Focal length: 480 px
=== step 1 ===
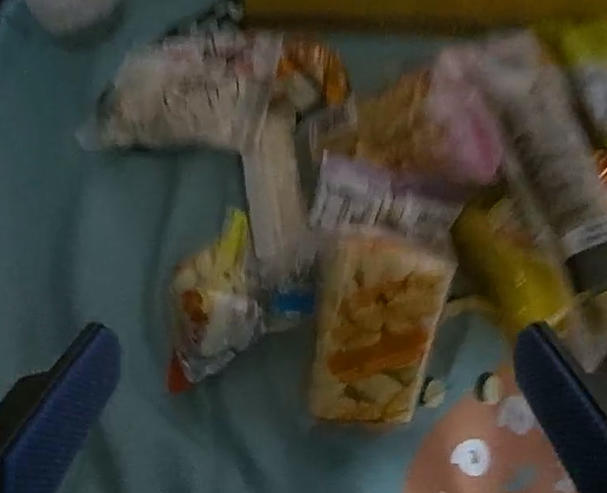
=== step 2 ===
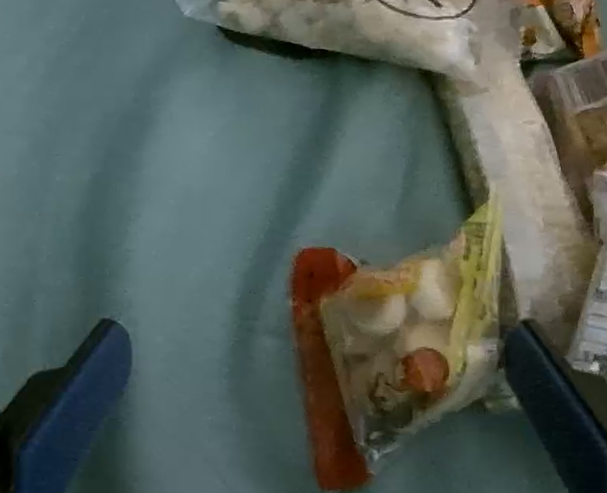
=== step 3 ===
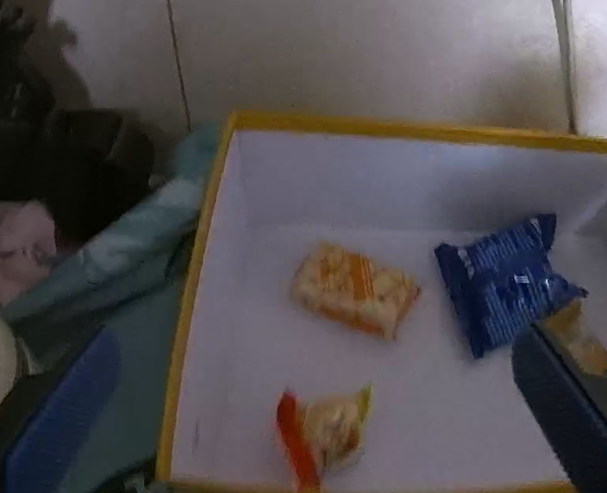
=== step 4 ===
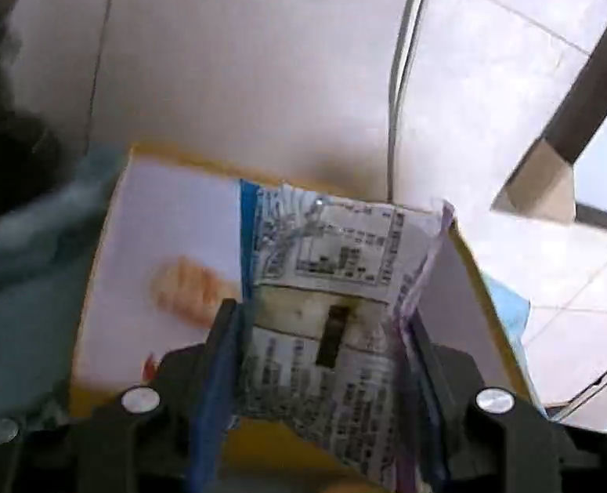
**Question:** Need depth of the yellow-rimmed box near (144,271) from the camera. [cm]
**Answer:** 39.8 centimeters

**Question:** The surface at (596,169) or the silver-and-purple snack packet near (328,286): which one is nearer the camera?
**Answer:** the silver-and-purple snack packet near (328,286)

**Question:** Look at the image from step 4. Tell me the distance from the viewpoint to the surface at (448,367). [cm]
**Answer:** 9.3 centimeters

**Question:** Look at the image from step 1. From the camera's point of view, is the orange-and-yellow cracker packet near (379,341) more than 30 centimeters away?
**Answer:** nope

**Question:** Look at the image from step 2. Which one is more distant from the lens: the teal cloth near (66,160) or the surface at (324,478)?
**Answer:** the teal cloth near (66,160)

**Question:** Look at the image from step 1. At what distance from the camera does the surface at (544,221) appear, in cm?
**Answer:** 18.6 centimeters

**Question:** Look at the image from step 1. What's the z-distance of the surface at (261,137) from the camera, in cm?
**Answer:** 25.2 centimeters

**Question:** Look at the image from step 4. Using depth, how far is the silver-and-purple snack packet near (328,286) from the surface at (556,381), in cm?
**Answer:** 118.5 centimeters

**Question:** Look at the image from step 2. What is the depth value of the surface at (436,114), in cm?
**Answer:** 15.8 centimeters

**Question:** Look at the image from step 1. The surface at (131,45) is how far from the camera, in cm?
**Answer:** 31.6 centimeters

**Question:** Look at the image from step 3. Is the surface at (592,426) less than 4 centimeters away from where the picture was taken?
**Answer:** nope

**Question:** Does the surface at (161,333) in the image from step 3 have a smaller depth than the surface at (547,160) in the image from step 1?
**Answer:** nope

